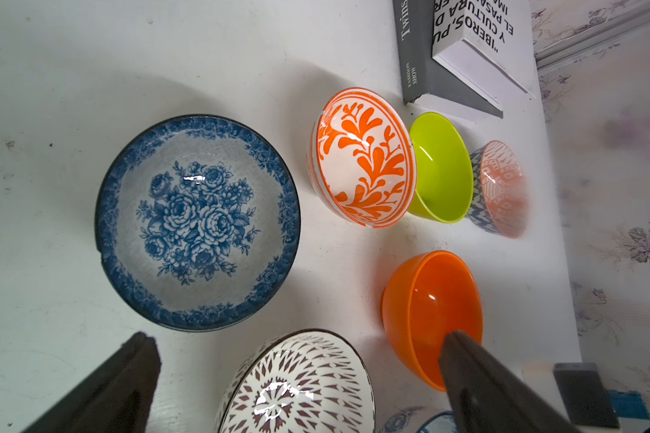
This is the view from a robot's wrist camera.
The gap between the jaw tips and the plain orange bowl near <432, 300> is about 11 in.
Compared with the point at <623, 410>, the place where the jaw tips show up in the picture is higher.
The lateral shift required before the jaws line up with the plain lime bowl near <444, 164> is 7 in to the right.
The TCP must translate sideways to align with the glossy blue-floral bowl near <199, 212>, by 3 in to the left.
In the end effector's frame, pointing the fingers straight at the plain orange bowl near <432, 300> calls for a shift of 5 in to the right and 6 in down.
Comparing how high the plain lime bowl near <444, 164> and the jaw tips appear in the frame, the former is higher.
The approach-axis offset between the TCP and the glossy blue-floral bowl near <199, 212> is 5 in.
